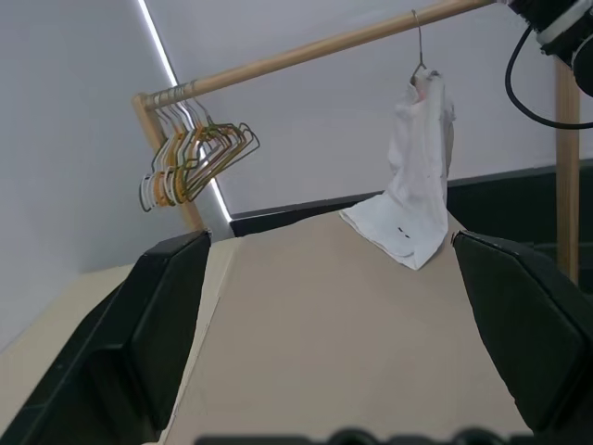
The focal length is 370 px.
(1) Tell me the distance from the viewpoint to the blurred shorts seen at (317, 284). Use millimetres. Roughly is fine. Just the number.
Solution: not visible
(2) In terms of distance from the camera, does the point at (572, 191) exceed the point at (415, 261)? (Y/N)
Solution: Y
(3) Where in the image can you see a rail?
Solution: (306, 54)
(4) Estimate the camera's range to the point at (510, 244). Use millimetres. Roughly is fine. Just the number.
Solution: 83
